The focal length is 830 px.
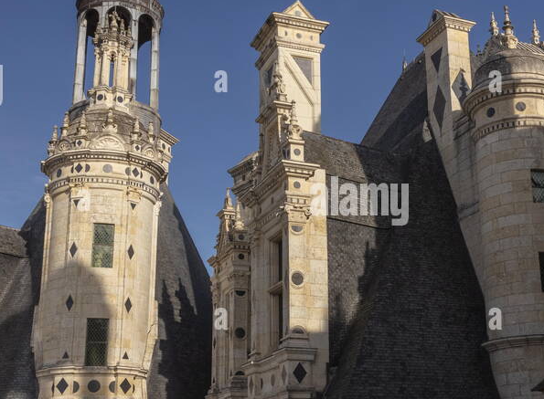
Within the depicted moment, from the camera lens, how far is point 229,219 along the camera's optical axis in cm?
3069

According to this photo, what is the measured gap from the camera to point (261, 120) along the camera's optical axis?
25873mm

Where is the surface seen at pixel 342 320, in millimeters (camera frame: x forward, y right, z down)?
(22852, 1953, 3374)

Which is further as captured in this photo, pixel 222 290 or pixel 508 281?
pixel 222 290

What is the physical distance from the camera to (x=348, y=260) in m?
23.9

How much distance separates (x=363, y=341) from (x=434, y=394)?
7.47ft

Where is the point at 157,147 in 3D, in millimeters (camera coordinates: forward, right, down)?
(34712, -4595, -2093)

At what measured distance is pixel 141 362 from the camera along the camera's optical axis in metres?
31.0

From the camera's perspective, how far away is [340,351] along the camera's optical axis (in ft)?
73.1

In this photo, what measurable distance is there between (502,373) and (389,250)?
493cm

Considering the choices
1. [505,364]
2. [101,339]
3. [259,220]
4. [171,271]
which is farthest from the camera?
[171,271]

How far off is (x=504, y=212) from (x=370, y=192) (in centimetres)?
456

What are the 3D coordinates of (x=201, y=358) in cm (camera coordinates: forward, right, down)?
(3410, -284, 650)

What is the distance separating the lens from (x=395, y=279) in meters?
23.2

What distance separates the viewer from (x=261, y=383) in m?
23.6

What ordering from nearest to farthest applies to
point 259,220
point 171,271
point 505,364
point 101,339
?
point 505,364 < point 259,220 < point 101,339 < point 171,271

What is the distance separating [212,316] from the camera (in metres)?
35.2

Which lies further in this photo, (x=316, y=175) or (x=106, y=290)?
(x=106, y=290)

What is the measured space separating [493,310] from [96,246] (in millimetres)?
15464

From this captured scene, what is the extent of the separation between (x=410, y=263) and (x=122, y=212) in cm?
1261

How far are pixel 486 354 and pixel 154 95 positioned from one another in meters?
25.0

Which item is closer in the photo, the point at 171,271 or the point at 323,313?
the point at 323,313

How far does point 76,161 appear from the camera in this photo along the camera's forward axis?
32025mm
